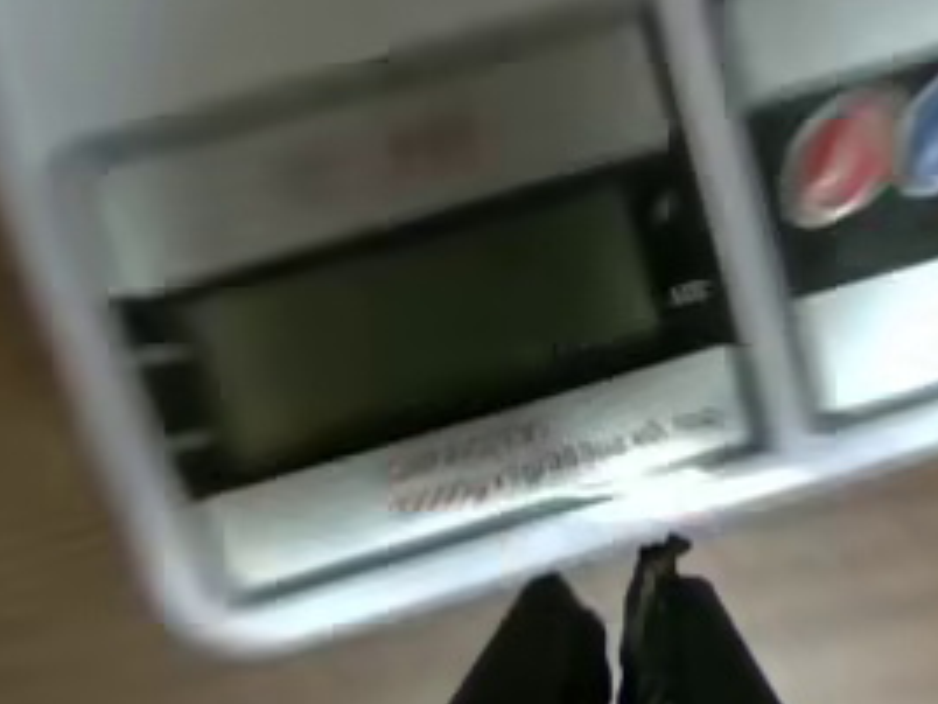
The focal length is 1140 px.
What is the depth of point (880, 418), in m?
0.137
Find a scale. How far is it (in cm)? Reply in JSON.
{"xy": [663, 40], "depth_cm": 12.7}
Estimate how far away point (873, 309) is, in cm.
13.5
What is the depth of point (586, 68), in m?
0.127
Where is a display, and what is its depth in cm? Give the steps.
Location: (397, 334)
Opposite edges: (210, 391), (647, 262)
Apparent span = sqrt((647 - 210)^2 + (391 - 262)^2) = 456 px
Real span: about 5.1 cm
Distance = focal length * real span / apparent span = 1140 * 5.1 / 456 = 12.8 cm
